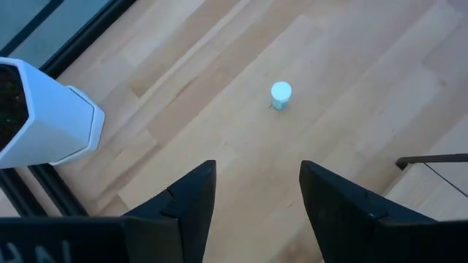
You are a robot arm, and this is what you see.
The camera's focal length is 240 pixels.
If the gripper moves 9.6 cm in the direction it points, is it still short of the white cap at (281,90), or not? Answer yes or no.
yes
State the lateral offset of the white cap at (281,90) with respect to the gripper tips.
5.0 cm to the right
